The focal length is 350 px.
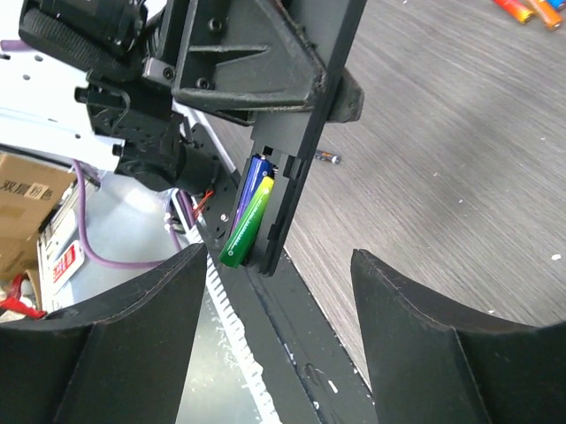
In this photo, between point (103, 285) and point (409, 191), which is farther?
point (103, 285)

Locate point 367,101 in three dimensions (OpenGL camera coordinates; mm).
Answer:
(92, 123, -383)

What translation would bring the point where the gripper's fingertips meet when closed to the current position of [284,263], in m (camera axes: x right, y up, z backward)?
(0.003, -0.042, -0.253)

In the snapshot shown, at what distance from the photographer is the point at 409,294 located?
0.297 ft

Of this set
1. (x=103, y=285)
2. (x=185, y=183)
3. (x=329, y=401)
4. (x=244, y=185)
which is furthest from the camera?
(x=103, y=285)

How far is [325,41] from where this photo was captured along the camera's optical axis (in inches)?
5.26

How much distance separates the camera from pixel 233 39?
166 millimetres

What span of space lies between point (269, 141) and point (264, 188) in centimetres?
2.1

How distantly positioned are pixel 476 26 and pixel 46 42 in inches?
14.12

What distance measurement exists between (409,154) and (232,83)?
0.232 m

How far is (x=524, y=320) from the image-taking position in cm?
25.9

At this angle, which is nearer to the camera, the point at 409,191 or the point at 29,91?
the point at 29,91

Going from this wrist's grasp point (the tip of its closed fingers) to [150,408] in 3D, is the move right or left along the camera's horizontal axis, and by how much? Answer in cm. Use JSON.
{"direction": "left", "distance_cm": 3.2}

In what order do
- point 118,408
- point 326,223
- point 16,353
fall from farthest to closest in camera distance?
1. point 326,223
2. point 118,408
3. point 16,353

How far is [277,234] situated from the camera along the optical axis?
14.9 cm

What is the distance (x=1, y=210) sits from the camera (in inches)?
30.30

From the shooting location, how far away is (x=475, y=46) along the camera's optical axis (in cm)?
32.5

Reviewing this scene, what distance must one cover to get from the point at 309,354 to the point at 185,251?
269mm

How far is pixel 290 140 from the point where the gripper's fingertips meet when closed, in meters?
0.048

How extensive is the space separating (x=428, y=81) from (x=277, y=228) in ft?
0.927

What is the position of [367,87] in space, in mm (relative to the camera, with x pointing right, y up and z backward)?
(93, 139, -387)

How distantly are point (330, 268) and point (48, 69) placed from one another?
1.000 feet

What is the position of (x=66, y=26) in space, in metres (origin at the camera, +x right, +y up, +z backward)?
(-0.131, 0.111, -0.206)

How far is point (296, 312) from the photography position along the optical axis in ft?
1.239

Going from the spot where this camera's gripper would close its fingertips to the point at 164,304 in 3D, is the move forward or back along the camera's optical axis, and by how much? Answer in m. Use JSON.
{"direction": "back", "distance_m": 0.052}

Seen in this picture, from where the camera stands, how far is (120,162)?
381 millimetres
